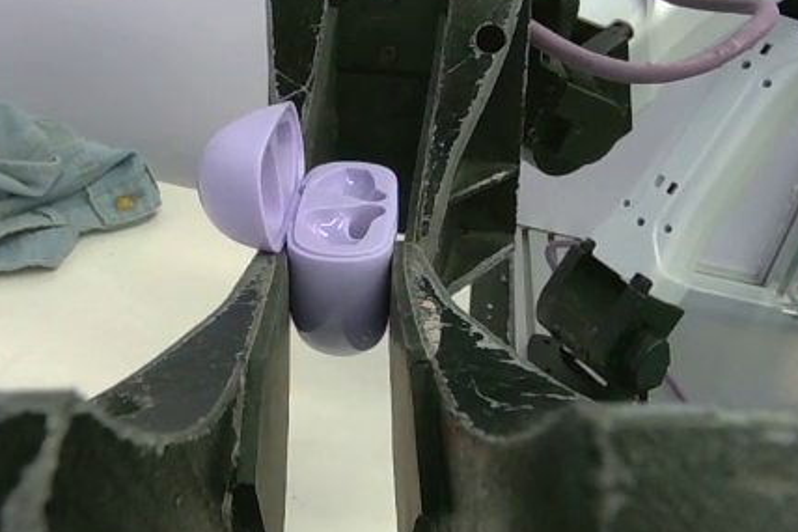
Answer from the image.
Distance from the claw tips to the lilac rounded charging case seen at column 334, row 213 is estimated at 1.1 cm.
